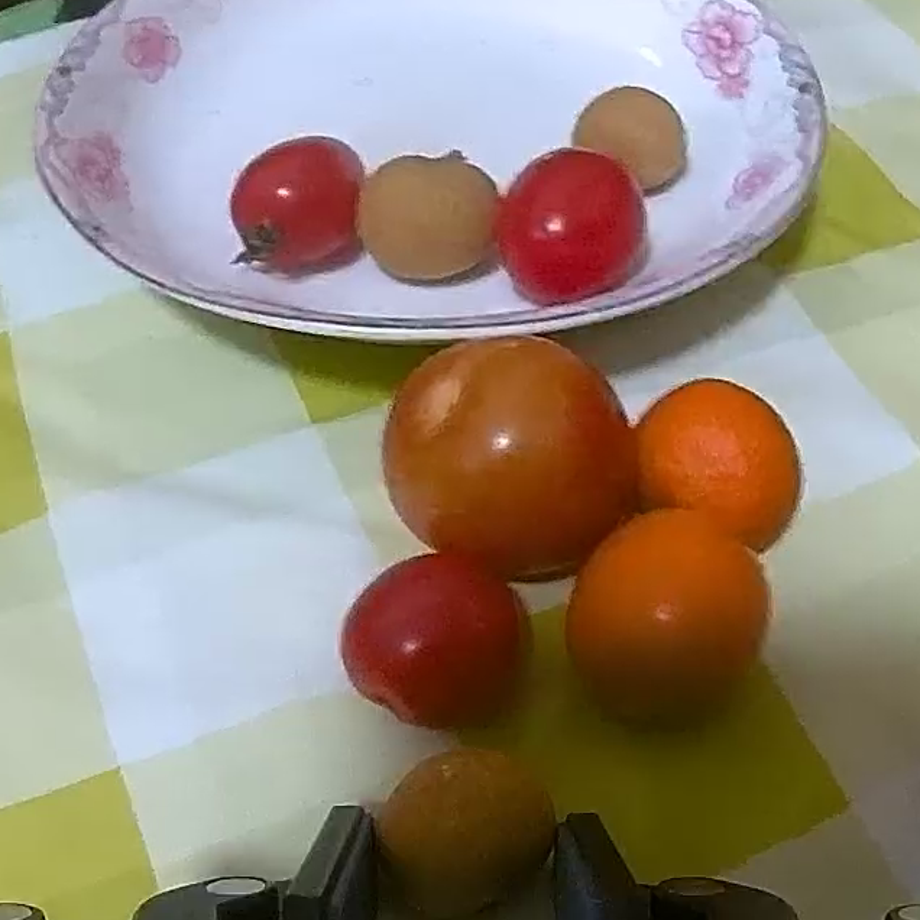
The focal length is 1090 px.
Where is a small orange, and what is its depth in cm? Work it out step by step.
Pixel: (671, 609)
Edges: (596, 701), (733, 536)
Size in pixels = sqrt((733 - 596)^2 + (701 - 536)^2) = 214 px
Actual size ≈ 3.5 cm
Depth = focal length * actual size / size in pixels = 1090 * 3.5 / 214 = 17.8 cm
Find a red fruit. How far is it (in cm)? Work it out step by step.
Pixel: (439, 635)
Edges: (360, 593), (513, 687)
Size in pixels = sqrt((513 - 360)^2 + (687 - 593)^2) = 180 px
Actual size ≈ 2.9 cm
Depth = focal length * actual size / size in pixels = 1090 * 2.9 / 180 = 17.6 cm
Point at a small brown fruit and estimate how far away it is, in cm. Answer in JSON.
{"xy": [631, 119], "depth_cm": 23.0}
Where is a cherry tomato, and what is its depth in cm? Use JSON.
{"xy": [575, 211], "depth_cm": 20.3}
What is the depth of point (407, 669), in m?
0.17
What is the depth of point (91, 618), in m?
0.19
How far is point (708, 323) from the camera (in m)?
0.23
